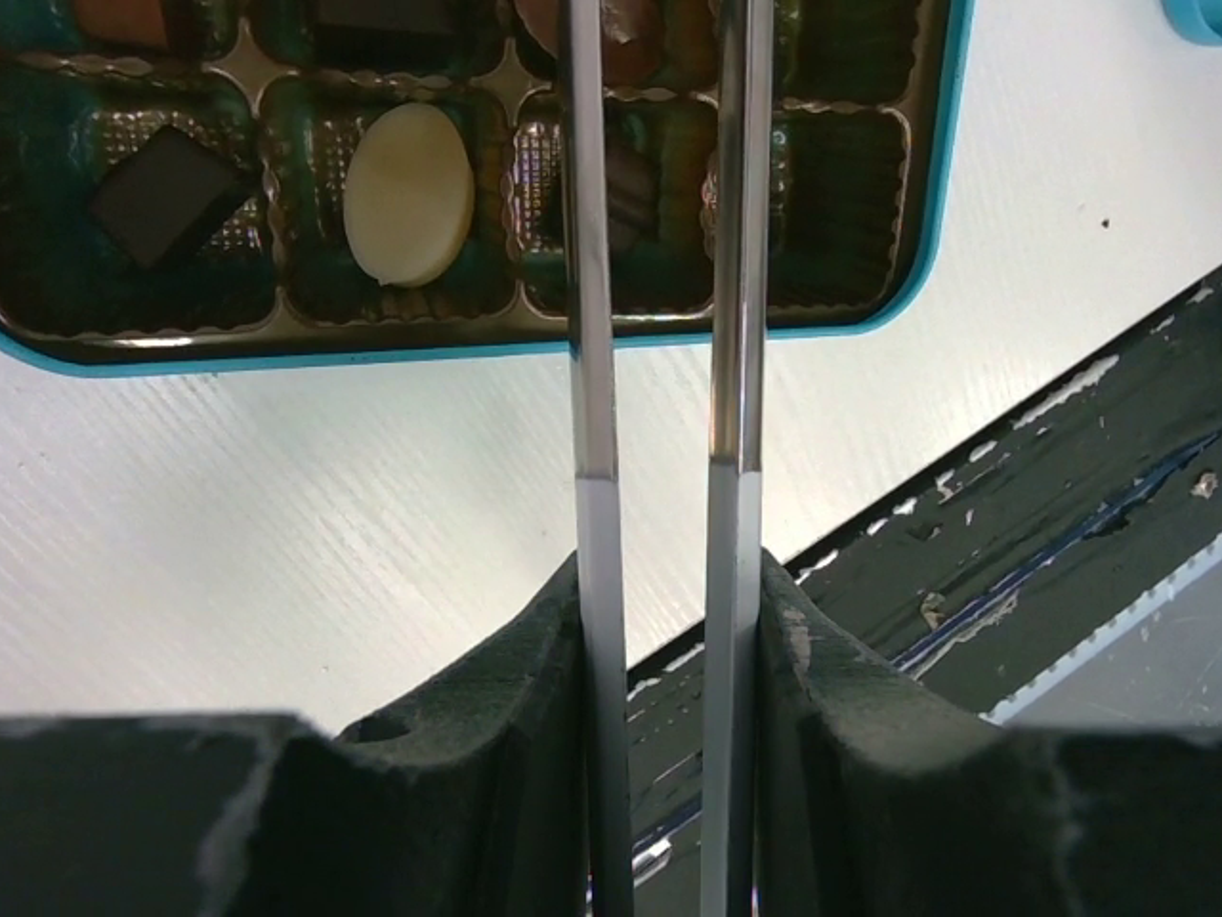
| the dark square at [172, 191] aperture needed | 2.3 cm |
